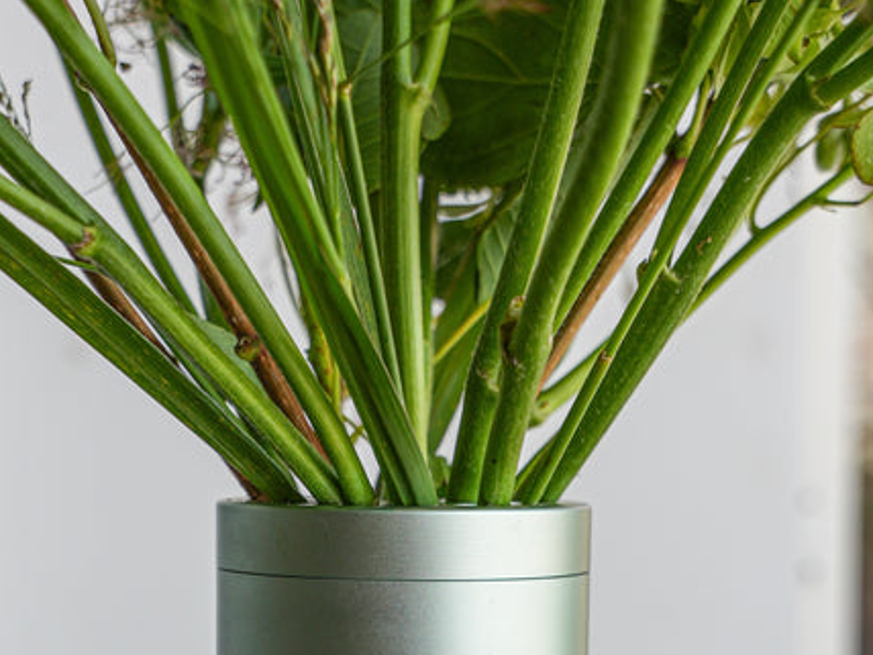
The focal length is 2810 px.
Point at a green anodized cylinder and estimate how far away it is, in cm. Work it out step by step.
Position in the image: (402, 641)
Endpoints: (219, 641), (586, 637)
Apparent span = sqrt((586 - 219)^2 + (641 - 637)^2) = 367 px
True span: about 6.7 cm
Distance = focal length * true span / apparent span = 2810 * 6.7 / 367 = 51.3 cm
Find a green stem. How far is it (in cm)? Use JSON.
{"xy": [394, 103], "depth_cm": 51.6}
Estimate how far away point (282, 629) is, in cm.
51.5
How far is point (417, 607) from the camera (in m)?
0.505
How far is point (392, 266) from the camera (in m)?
0.524
